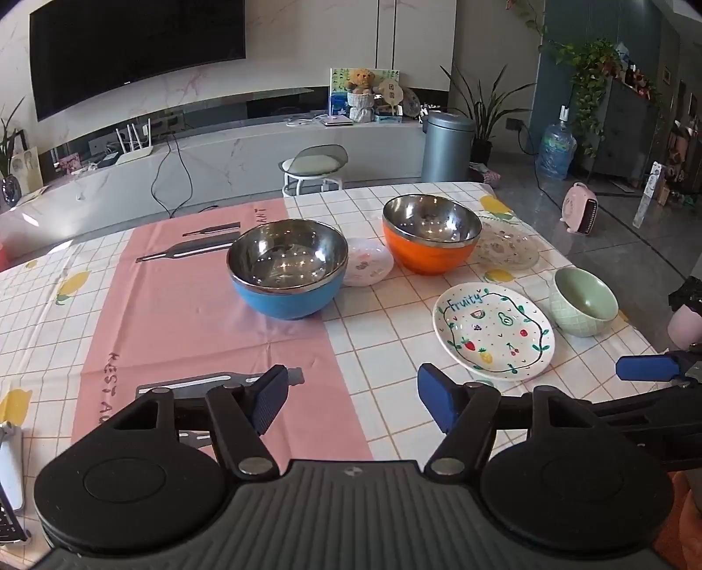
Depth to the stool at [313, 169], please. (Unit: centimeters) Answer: It's roughly 126.1 centimeters from the lens.
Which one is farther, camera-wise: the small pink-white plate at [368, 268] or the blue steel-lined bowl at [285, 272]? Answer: The farther one is the small pink-white plate.
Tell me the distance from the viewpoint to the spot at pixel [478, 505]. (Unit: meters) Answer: 0.046 meters from the camera.
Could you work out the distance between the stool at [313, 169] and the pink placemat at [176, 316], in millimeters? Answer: My estimate is 1059 millimeters.
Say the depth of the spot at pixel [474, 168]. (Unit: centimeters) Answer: Maybe 162.3 centimeters.
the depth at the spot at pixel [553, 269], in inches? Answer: Close to 17.1 inches.
